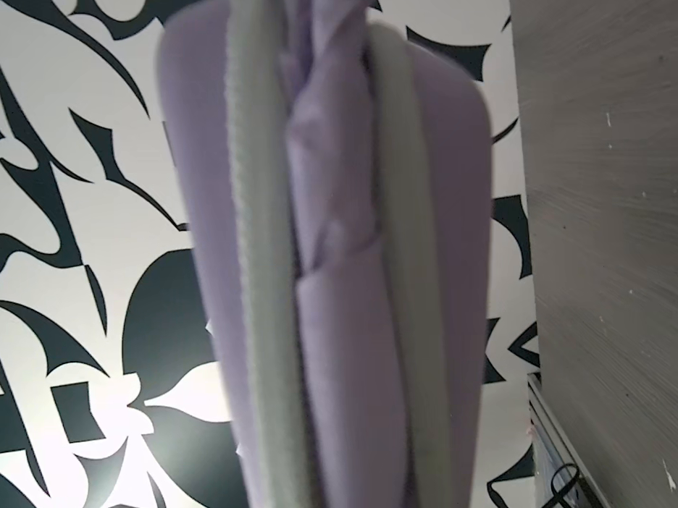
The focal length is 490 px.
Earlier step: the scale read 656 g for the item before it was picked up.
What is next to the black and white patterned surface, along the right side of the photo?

A plain grey-brown surface is next to the patterned one.

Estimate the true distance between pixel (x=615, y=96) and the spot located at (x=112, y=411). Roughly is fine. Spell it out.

seventy-seven centimetres

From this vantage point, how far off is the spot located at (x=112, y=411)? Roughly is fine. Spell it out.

seventy-eight centimetres

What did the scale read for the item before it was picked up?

The scale read 656 g.

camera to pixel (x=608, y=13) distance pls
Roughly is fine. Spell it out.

thirty-two centimetres

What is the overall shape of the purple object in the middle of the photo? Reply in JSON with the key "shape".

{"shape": "long with rounded corners"}

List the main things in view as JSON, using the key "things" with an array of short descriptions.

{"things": ["purple object with pale bands and twisted fabric", "black and white patterned surface", "grey-brown surface", "thin black loop"]}

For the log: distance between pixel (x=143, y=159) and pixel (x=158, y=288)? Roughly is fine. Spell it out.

seventeen centimetres

